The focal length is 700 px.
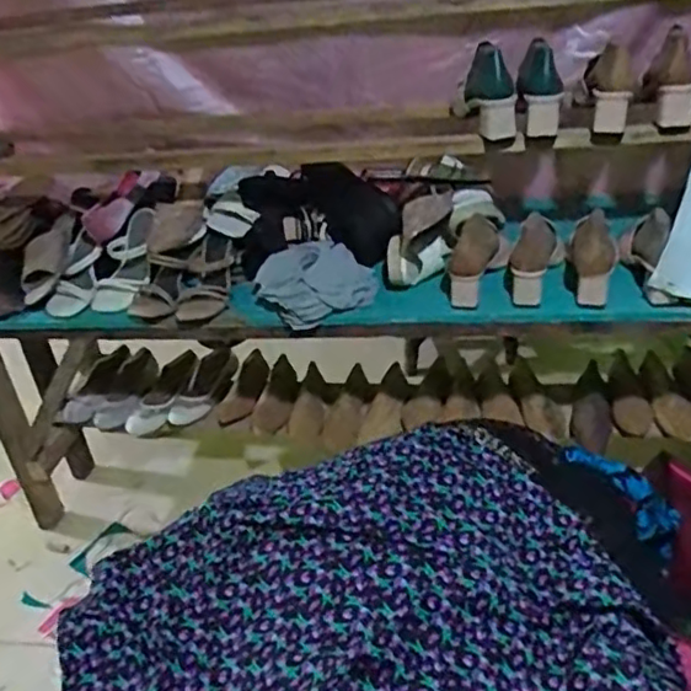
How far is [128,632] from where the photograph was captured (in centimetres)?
77.4

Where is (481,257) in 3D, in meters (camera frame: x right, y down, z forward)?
(0.223, -0.144, 1.155)

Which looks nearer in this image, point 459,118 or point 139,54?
point 459,118

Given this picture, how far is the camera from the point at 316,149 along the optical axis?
1.37 meters

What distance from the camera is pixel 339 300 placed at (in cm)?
120.9

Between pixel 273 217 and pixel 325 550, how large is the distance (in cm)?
73.1

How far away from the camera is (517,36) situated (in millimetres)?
1302

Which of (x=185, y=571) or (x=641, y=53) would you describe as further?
(x=641, y=53)

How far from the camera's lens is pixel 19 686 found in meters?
1.42

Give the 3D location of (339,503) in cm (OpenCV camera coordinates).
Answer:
(-0.6, 17.8, 79.2)

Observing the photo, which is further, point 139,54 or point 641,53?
point 139,54

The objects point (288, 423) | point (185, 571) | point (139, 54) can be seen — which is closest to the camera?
point (185, 571)

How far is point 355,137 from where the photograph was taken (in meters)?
1.36

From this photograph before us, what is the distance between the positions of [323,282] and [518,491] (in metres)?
0.53

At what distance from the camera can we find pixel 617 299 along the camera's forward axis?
119.2cm

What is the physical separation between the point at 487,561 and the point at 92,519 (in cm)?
131.0

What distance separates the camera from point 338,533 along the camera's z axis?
0.77 meters

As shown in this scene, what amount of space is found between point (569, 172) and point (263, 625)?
1155 mm

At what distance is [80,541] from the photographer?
1720mm

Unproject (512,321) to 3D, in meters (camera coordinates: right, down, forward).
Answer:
(0.279, -0.040, 1.181)

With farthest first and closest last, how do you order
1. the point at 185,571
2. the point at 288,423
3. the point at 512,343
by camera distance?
the point at 512,343 > the point at 288,423 > the point at 185,571

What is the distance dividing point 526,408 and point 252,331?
0.65 m

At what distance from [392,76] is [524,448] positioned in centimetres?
91.3
